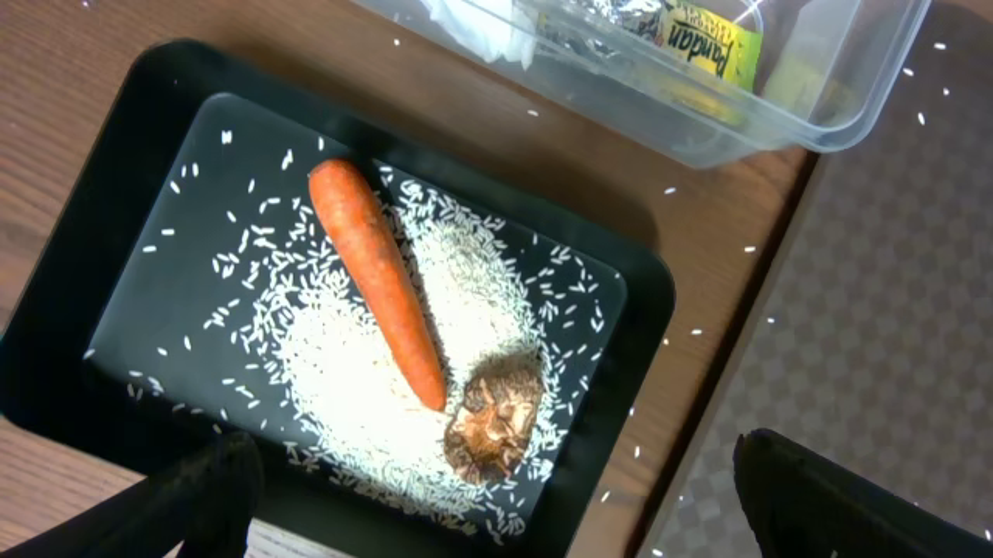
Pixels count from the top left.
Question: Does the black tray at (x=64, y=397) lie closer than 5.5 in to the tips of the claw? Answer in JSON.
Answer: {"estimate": false}

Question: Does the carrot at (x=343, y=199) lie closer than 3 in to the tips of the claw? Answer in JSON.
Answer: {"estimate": false}

